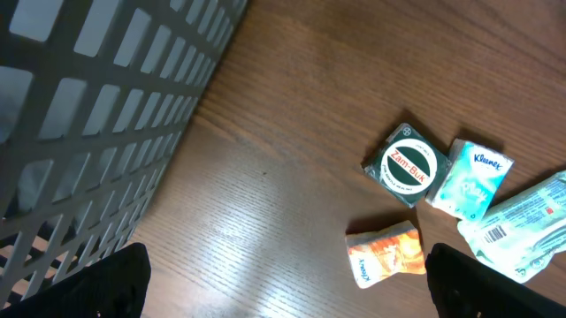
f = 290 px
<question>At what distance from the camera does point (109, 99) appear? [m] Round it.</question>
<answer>0.14 meters</answer>
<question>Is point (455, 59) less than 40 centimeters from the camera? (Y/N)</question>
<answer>Y</answer>
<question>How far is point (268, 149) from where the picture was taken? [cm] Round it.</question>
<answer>32 centimeters</answer>
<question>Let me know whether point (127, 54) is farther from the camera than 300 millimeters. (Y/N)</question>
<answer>N</answer>
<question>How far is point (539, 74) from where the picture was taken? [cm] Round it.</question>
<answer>29 centimeters</answer>
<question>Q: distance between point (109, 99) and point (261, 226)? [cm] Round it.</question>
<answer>22 centimeters</answer>
